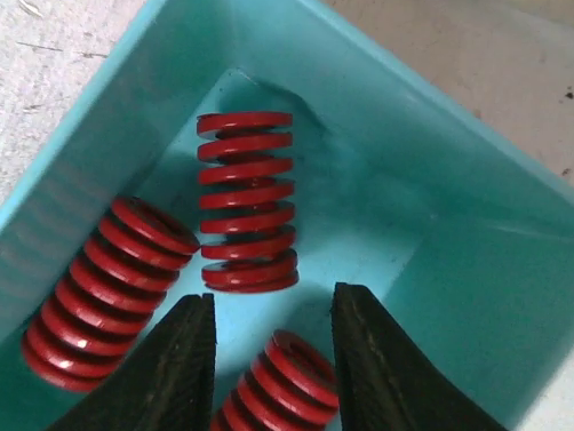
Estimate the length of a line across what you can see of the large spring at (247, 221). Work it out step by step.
Real size ~ 5.0 cm
Endpoints: (244, 112), (250, 291)
Size in pixels = sqrt((250 - 244)**2 + (291 - 112)**2) = 179 px
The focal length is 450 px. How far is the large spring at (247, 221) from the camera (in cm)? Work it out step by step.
Distance = focal length * real size / size in pixels = 450 * 5.0 / 179 = 12.6 cm
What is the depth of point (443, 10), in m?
0.158
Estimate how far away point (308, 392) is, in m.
0.124
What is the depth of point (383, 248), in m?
0.155
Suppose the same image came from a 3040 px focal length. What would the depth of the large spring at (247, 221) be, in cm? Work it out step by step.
Distance = focal length * real size / size in pixels = 3040 * 5.0 / 179 = 84.9 cm
